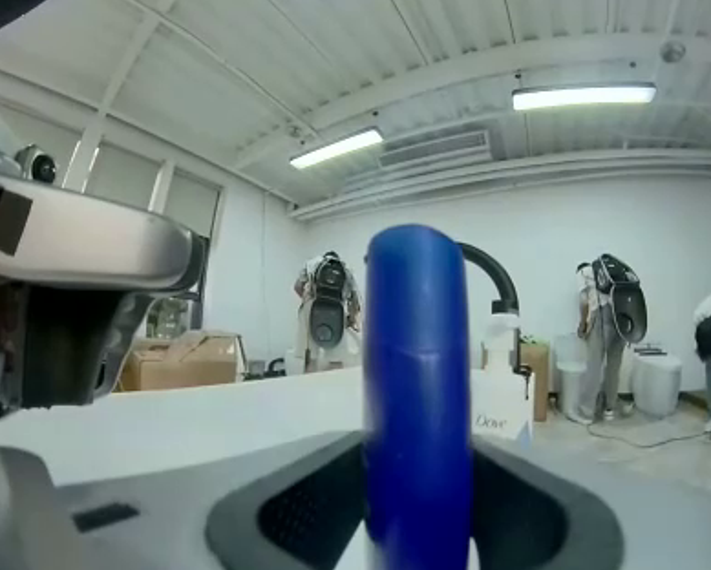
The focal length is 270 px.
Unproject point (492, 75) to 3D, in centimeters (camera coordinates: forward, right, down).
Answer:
(159.8, 91.3, -157.2)

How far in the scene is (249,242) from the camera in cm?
370.5

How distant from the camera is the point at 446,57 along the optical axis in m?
1.728

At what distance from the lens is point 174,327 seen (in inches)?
117.42

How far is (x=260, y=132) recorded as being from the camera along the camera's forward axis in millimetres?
2873

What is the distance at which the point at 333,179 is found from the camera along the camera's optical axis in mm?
3695

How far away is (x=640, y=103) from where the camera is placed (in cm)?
137.5

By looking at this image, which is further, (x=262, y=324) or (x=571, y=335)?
(x=262, y=324)

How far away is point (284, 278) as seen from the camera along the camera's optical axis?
4073 mm

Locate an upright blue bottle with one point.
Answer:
(413, 366)

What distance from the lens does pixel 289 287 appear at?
4.138m

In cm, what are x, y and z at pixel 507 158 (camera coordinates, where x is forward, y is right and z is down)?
(276.5, 170.5, -154.0)

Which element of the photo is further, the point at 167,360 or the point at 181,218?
the point at 181,218

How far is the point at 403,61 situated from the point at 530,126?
56.05 inches

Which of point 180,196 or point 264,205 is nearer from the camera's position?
point 180,196

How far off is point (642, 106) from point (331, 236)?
4.025 meters

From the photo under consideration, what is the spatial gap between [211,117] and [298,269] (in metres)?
2.324

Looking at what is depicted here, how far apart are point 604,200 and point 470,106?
1.710 m
